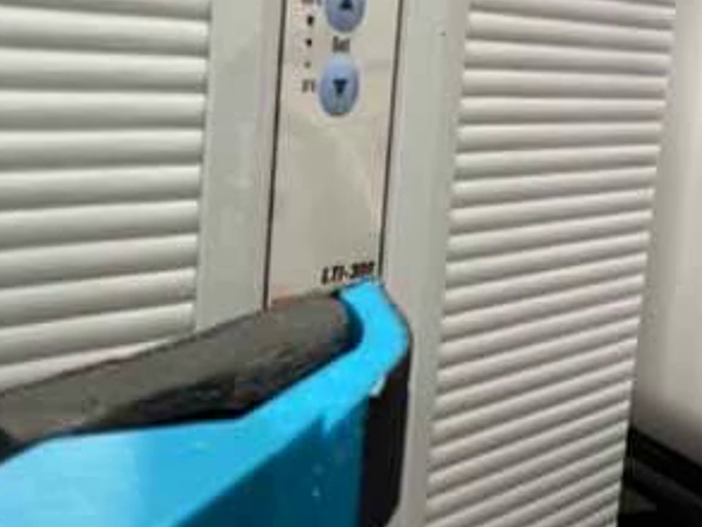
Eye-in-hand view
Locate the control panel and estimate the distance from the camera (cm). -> (336, 166), 23.3 centimetres
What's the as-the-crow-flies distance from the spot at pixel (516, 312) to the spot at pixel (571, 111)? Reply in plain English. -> The distance is about 5.5 centimetres.
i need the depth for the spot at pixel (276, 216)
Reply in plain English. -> The camera is 22.3 centimetres from the spot at pixel (276, 216).
